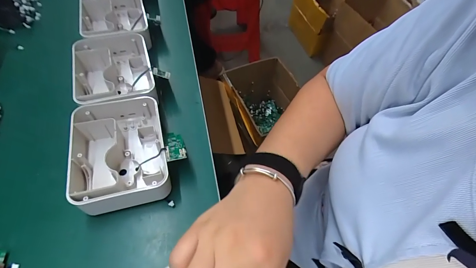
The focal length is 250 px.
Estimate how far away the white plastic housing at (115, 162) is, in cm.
30.5
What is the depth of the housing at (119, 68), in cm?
37.2
